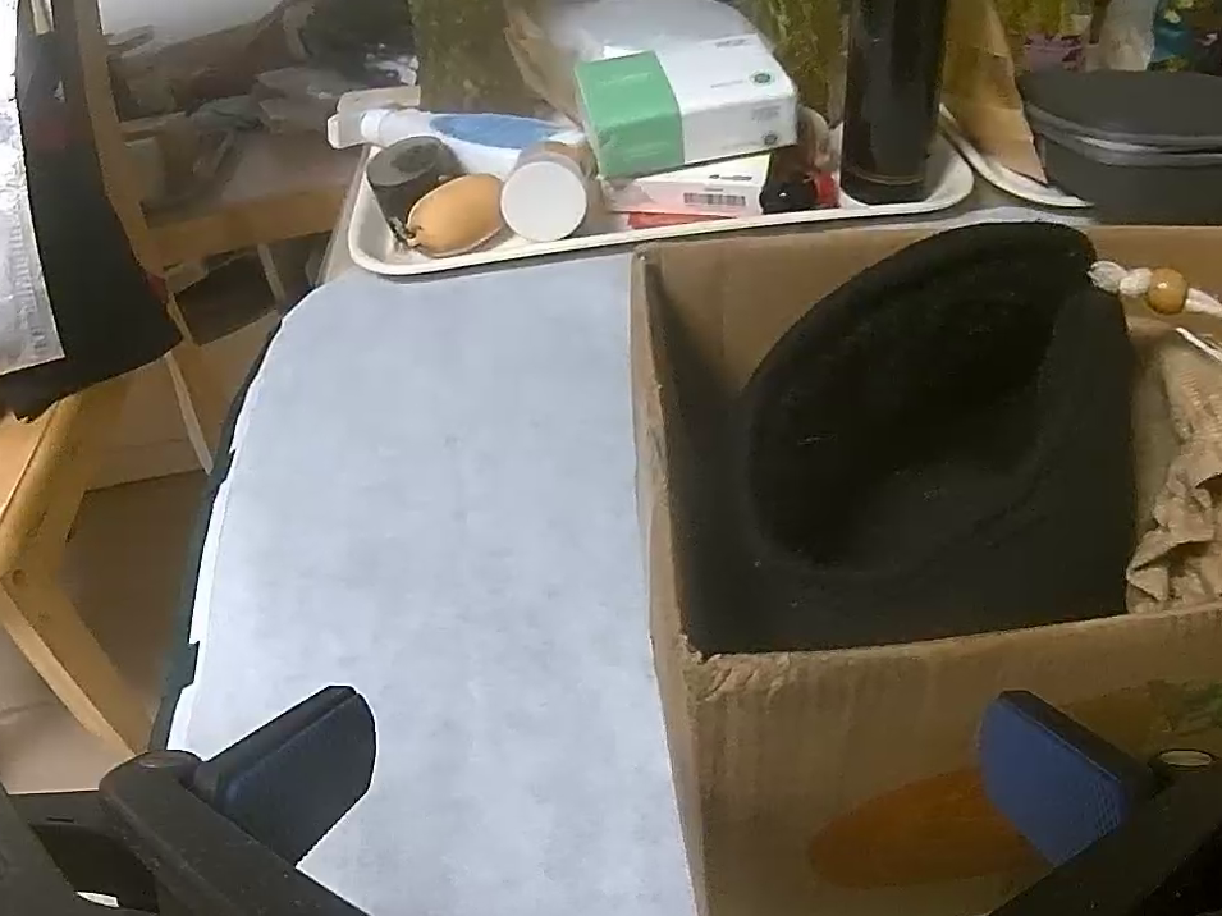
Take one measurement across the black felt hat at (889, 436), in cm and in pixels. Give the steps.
True size ≈ 9.9 cm
Edge pixels: (734, 449), (1130, 417)
Size in pixels = sqrt((1130 - 734)^2 + (449 - 417)^2) = 397 px
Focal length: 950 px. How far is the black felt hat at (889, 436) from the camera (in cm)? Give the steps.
Depth = focal length * true size / size in pixels = 950 * 9.9 / 397 = 23.7 cm
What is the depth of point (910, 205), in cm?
58.8
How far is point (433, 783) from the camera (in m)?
0.34
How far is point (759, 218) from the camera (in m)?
0.58
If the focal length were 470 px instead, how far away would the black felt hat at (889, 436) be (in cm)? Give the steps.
Depth = focal length * true size / size in pixels = 470 * 9.9 / 397 = 11.7 cm
